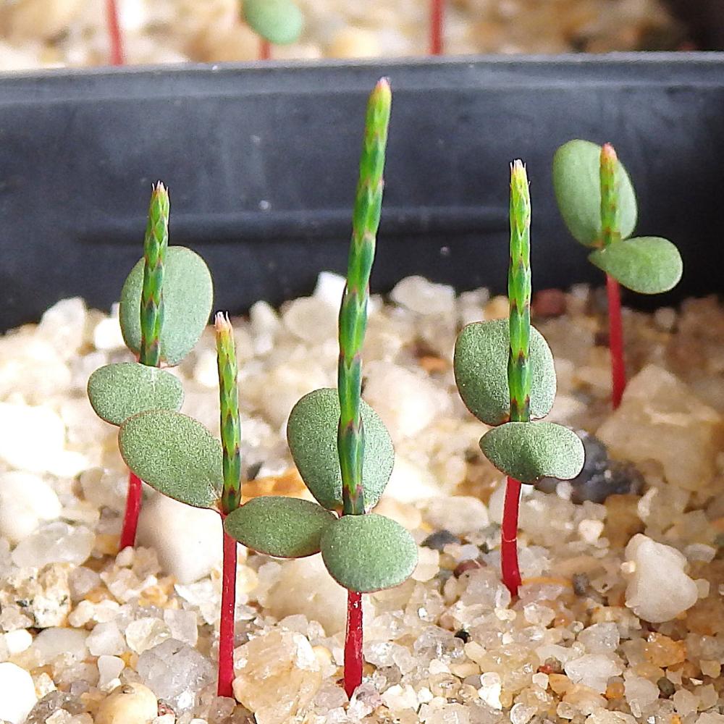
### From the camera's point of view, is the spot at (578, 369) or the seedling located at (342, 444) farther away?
The more distant is the spot at (578, 369).

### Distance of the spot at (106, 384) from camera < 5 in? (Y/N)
Y

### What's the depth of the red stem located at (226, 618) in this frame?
Around 3.4 in.

